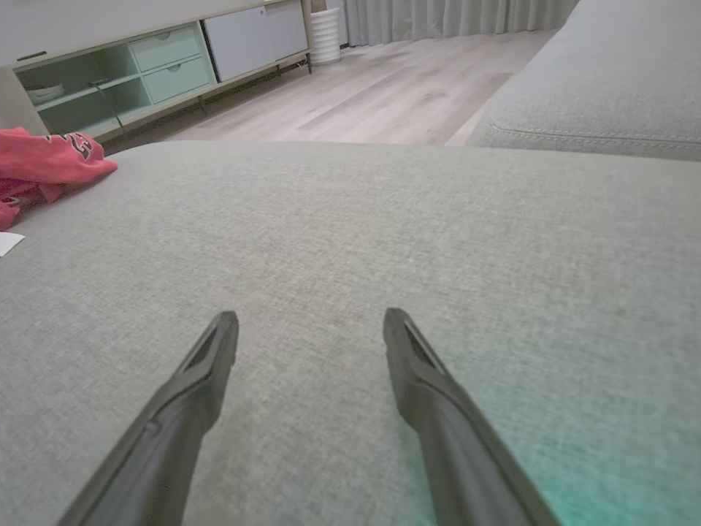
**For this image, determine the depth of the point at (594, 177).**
About 0.196m.

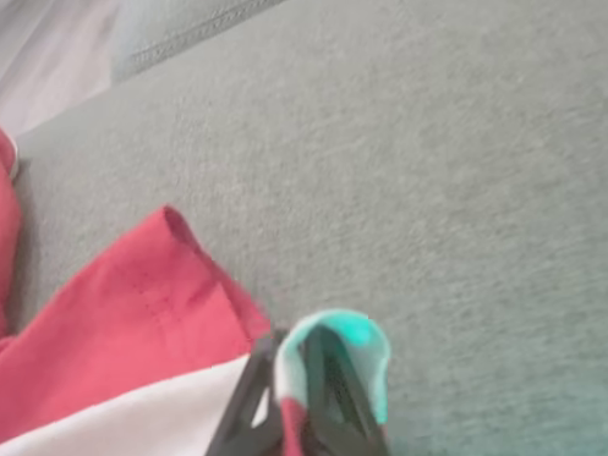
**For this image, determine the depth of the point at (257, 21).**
About 0.299m.

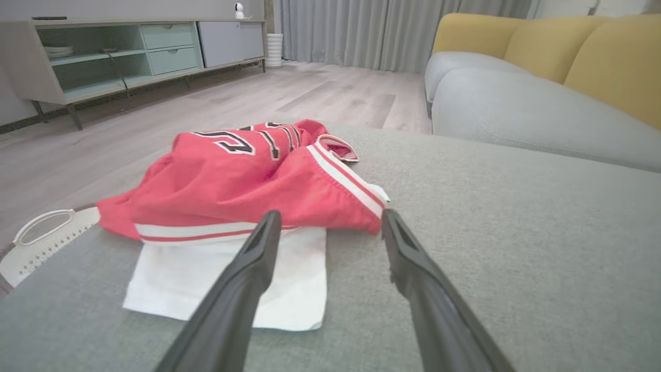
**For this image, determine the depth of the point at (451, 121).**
About 0.852m.

